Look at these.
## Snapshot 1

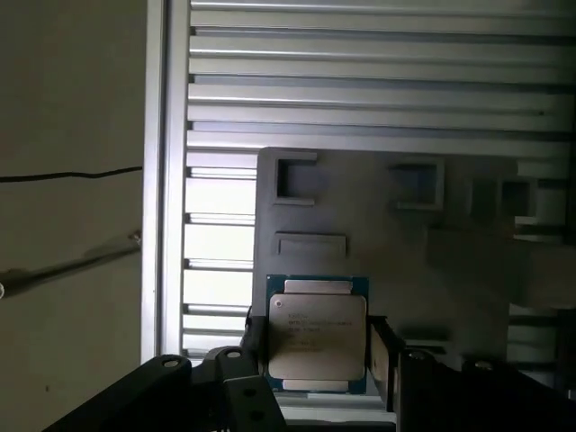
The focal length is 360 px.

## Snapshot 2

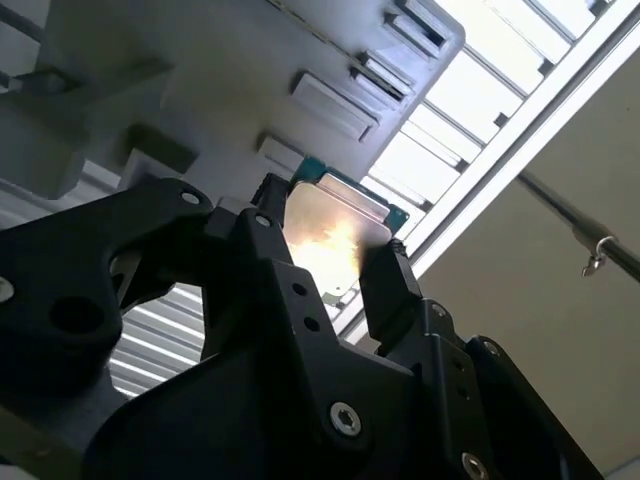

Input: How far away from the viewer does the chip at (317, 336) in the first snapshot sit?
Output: 15.7 centimeters
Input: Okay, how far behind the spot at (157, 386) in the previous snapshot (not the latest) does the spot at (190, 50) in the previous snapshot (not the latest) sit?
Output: 20.6 centimeters
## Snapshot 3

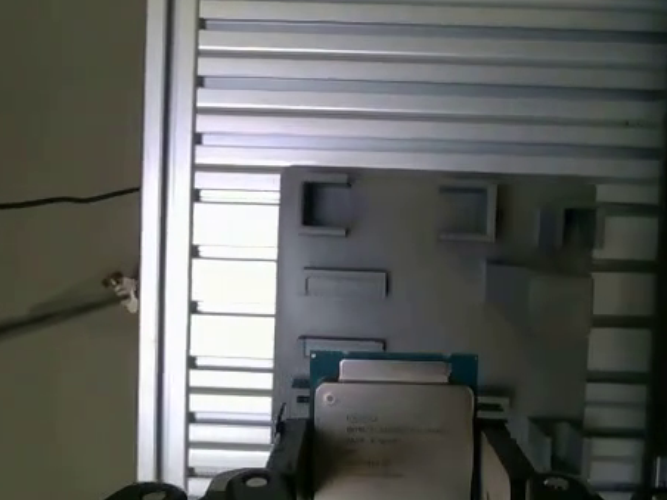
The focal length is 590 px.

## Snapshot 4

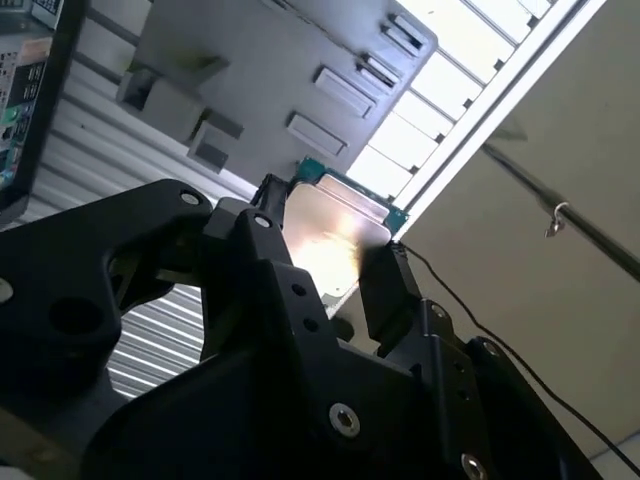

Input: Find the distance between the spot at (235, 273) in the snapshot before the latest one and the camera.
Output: 41.3 centimeters
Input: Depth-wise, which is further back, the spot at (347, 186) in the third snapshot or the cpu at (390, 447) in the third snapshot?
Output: The spot at (347, 186) in the third snapshot
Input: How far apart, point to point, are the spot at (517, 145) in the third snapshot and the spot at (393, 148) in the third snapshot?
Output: 8.6 centimeters
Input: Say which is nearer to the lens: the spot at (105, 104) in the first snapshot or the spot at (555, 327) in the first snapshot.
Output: The spot at (555, 327) in the first snapshot
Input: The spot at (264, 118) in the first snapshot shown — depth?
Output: 30.1 centimeters
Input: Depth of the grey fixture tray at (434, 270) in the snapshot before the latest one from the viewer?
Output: 40.0 centimeters
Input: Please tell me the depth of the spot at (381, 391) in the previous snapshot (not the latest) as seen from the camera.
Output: 15.6 centimeters
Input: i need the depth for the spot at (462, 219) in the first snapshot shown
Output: 29.5 centimeters
